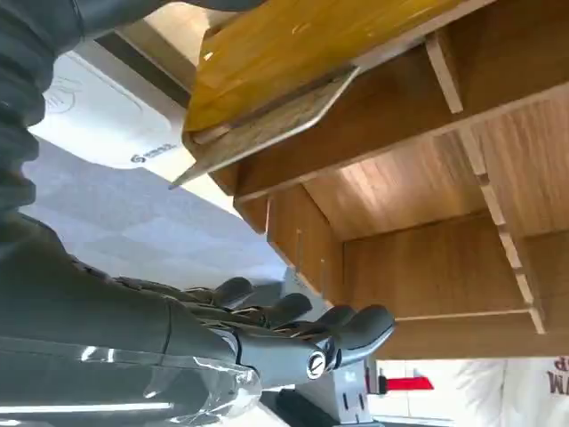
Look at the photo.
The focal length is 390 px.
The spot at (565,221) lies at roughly 20.1 cm from the camera.
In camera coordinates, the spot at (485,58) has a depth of 12.9 cm.
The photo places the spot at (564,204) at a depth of 19.3 cm.
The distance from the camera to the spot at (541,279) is 20.2 cm.
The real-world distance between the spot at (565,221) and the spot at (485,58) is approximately 12.3 cm.
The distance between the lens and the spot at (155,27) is 19.9 cm.
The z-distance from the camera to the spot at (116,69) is 19.7 cm.
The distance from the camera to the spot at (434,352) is 22.6 cm.
